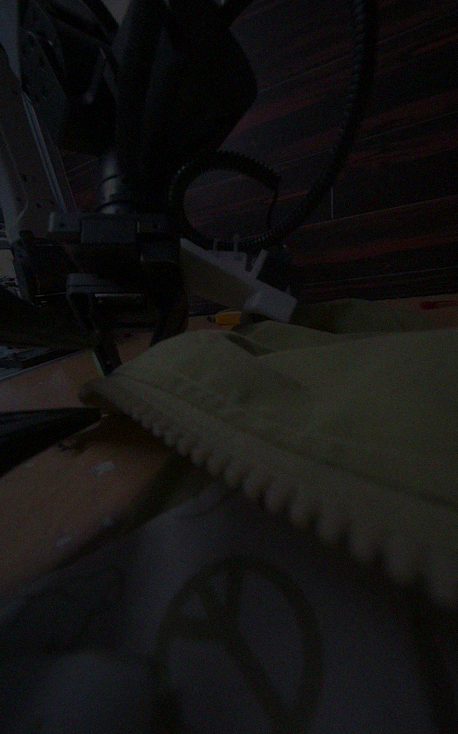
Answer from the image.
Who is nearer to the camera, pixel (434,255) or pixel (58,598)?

Pixel (58,598)

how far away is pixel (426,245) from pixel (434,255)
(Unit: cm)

2.4 cm

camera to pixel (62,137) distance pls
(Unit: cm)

17.6 cm

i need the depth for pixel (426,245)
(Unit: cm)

46.7 cm

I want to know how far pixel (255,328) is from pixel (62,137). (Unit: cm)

18.5 cm

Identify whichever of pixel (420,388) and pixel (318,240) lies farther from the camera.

Pixel (318,240)

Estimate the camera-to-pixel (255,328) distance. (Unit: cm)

15.5 cm

